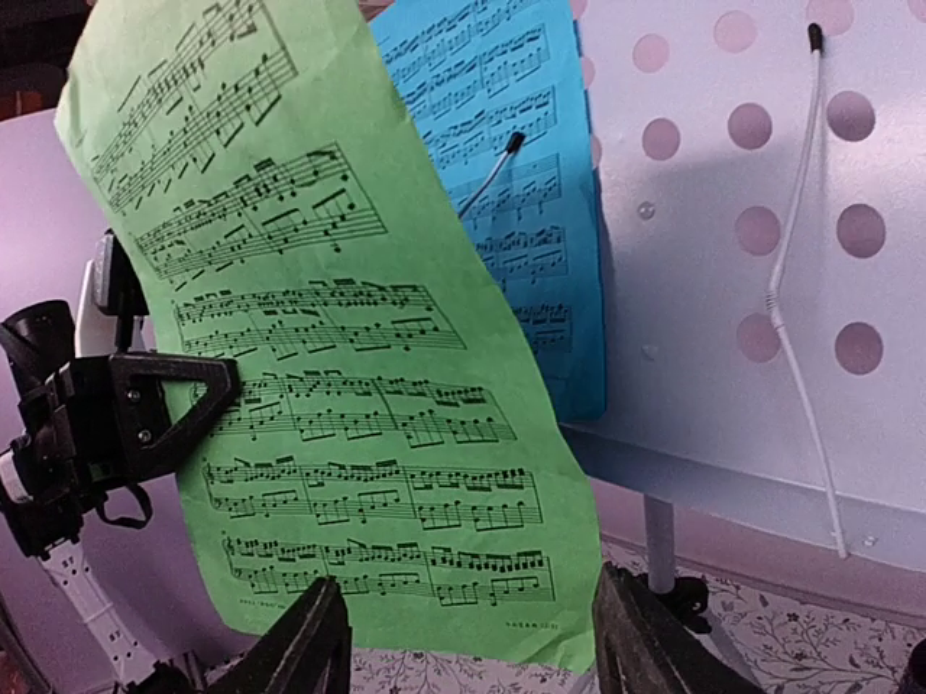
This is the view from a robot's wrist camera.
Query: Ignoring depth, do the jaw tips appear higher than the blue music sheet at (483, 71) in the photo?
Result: No.
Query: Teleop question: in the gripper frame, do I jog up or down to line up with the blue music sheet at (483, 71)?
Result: In the gripper frame, pointing straight at the blue music sheet at (483, 71) requires the gripper to move up.
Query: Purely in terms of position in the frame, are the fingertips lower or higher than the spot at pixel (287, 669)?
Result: In the frame, the fingertips appear higher than the spot at pixel (287, 669).
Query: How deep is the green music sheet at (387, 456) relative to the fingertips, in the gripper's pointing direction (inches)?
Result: The green music sheet at (387, 456): 3.2 inches.
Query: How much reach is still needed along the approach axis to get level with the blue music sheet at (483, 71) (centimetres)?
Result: The blue music sheet at (483, 71) is 25.1 centimetres ahead.
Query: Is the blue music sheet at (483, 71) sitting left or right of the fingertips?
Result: I'm going with right.
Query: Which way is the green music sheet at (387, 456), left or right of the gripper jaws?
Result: The answer is left.
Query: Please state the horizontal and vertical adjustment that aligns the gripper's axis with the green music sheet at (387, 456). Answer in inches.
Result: To center the green music sheet at (387, 456) on the tool axis, the gripper moves 1.2 inches to the left and 1.0 inches down.
